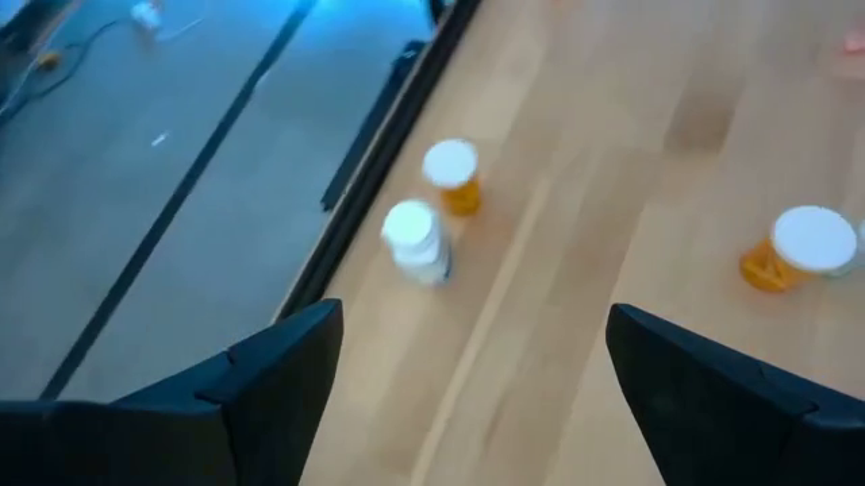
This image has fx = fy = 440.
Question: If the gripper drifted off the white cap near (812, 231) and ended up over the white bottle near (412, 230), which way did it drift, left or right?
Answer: left

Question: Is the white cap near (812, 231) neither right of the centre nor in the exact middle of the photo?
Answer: no

